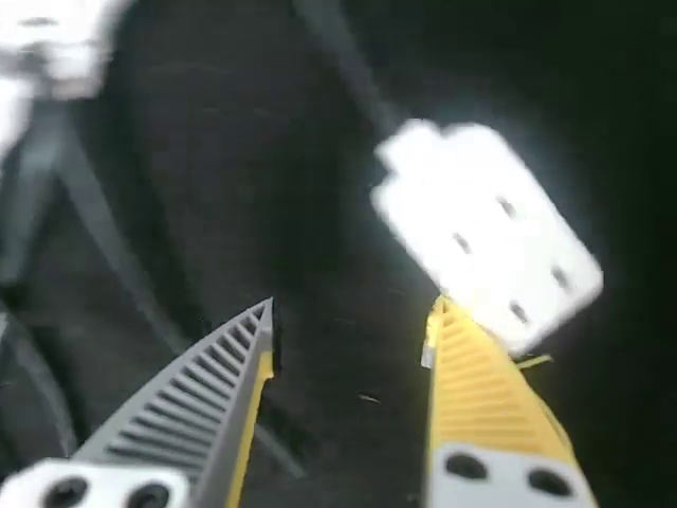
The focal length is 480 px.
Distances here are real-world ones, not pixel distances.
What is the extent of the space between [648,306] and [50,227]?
0.550 ft

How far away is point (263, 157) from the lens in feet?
0.414

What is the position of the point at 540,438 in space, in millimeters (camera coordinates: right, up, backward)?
(36, -33, -82)

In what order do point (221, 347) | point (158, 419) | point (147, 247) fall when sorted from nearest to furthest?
point (158, 419) < point (221, 347) < point (147, 247)

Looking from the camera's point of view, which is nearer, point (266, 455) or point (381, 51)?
point (381, 51)

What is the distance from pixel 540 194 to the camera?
128mm

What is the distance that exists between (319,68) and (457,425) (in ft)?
0.287

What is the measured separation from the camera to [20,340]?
139 mm

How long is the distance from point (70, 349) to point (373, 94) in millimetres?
112

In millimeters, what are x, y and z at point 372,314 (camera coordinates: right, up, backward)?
(13, -20, -138)

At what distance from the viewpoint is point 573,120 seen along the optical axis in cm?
12.4

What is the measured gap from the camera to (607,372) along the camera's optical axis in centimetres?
14.3

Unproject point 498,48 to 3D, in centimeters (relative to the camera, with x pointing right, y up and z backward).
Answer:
(4.2, 4.9, -11.9)

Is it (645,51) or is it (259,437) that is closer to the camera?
(645,51)

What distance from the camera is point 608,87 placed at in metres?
0.122

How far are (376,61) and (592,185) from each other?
0.066m

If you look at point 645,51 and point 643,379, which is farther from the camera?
point 643,379

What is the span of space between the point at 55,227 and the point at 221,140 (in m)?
0.051

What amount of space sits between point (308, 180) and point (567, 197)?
69mm

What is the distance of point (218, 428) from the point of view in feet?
0.280

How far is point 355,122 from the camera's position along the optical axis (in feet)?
0.406

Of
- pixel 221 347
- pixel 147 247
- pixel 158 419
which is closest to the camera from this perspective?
pixel 158 419

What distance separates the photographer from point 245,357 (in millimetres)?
104
